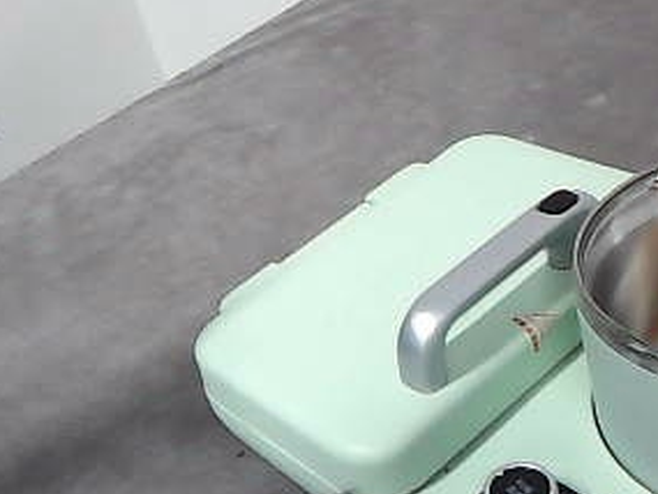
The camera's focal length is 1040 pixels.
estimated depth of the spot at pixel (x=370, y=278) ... 58 cm.
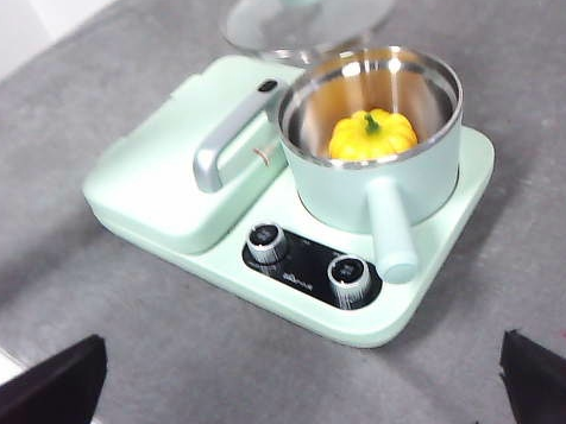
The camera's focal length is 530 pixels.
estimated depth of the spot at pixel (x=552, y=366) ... 10 cm.
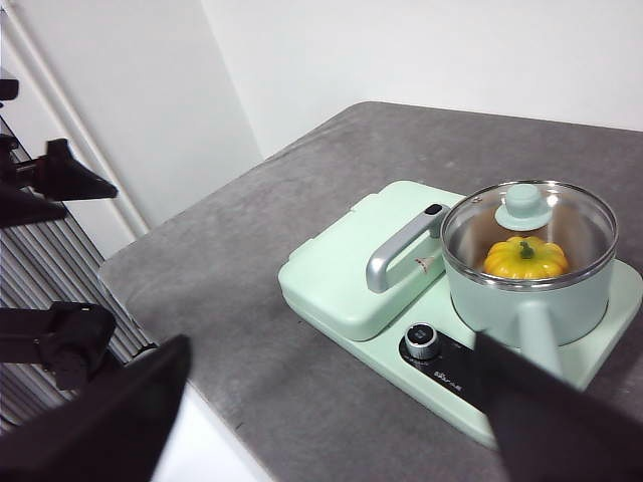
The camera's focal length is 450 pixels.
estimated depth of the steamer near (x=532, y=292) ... 40 cm.
